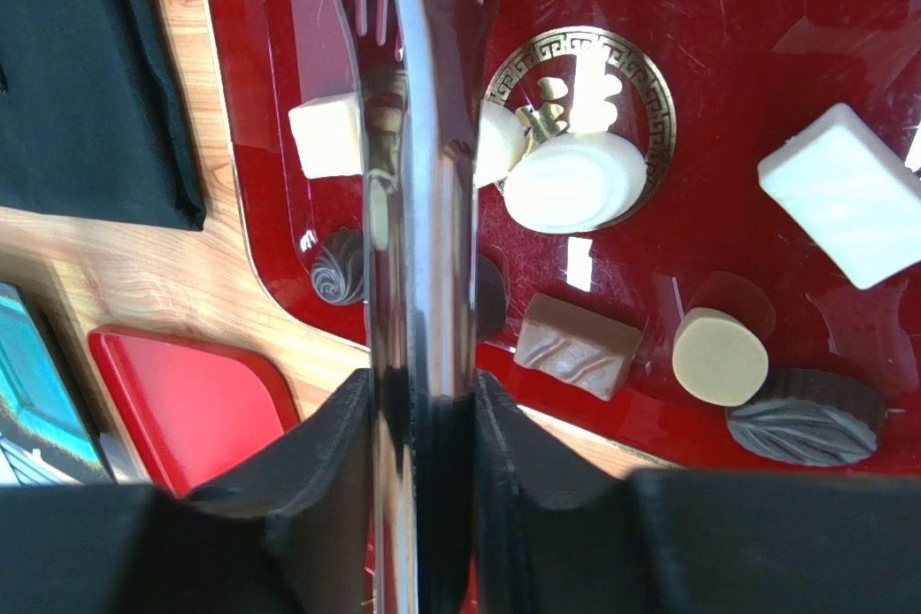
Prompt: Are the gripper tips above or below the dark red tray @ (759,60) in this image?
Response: Below.

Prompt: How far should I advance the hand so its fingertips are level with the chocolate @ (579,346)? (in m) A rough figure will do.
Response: About 0.02m.

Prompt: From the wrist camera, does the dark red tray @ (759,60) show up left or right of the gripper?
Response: Right.

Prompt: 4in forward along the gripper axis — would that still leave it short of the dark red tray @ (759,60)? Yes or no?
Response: No.

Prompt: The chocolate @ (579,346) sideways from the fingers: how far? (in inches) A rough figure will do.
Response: Right by 2in.

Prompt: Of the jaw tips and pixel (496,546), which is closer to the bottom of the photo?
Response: Pixel (496,546).

